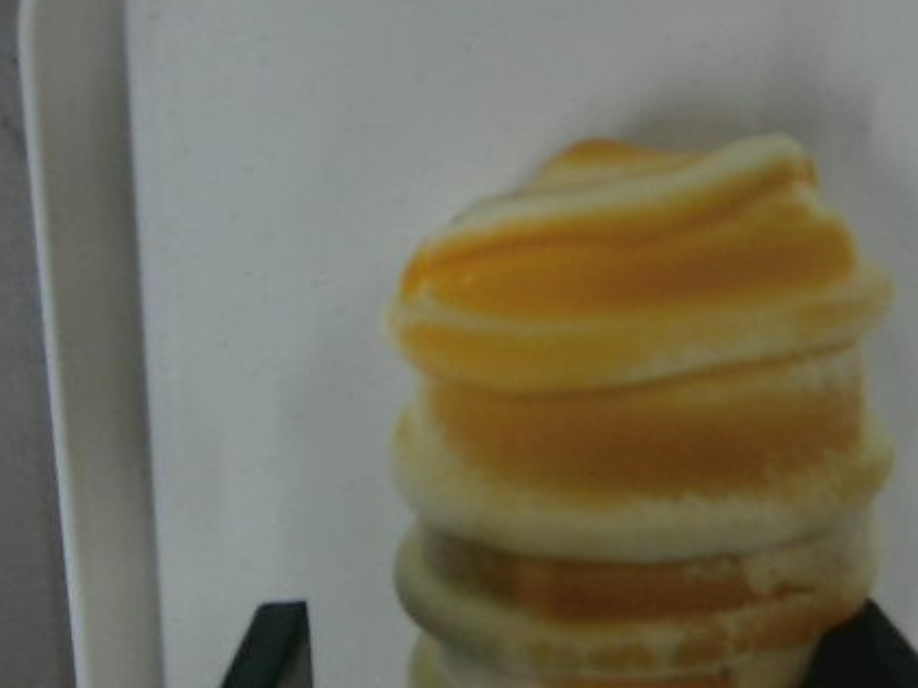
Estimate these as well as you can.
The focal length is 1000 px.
**For the fingertips to meet the white tray at column 313, row 22, what sideways, vertical and forward/back shift is required? Tell me briefly.**
It's 3.7 centimeters to the left, 9.6 centimeters up and 0.6 centimeters back.

